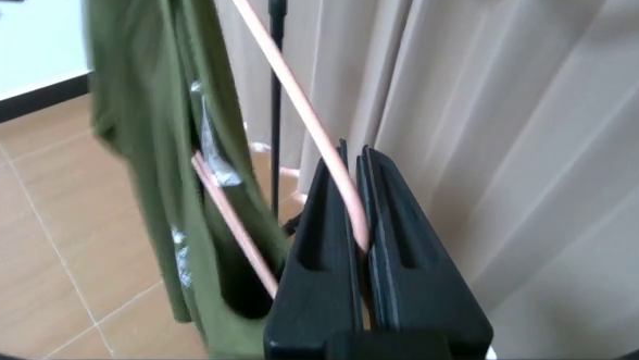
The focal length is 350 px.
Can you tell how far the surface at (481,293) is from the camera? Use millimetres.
1014 mm
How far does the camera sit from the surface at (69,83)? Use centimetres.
158.0 cm
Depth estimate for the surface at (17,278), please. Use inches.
42.8 in
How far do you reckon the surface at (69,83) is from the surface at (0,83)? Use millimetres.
228 mm
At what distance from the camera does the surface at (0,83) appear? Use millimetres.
1433 mm
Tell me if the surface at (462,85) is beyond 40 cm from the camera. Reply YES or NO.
YES
